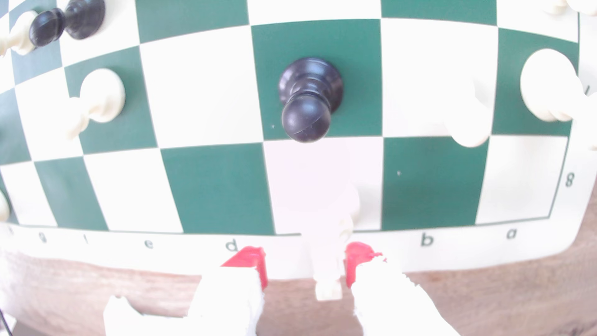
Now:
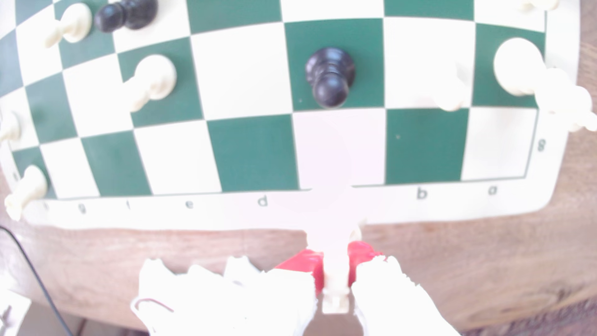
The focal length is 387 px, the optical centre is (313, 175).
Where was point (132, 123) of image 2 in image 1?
[82, 148]
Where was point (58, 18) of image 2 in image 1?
[10, 28]
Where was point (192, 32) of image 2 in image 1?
[142, 40]
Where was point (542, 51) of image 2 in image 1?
[576, 67]
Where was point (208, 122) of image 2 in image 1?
[163, 151]
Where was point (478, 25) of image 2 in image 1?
[501, 31]
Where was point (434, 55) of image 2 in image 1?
[448, 68]
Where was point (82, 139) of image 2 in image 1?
[35, 163]
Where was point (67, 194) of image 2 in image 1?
[28, 221]
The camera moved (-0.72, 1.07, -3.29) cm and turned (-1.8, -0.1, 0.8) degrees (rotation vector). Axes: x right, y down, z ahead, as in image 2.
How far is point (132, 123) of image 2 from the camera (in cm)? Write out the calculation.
Same point in image 1: (82, 148)
Lens distortion: too large to triangulate
Depth by eye ≈ 15.4 cm
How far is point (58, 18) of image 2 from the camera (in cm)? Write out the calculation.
Same point in image 1: (10, 28)
Lens distortion: too large to triangulate
Depth by eye ≈ 12.4 cm
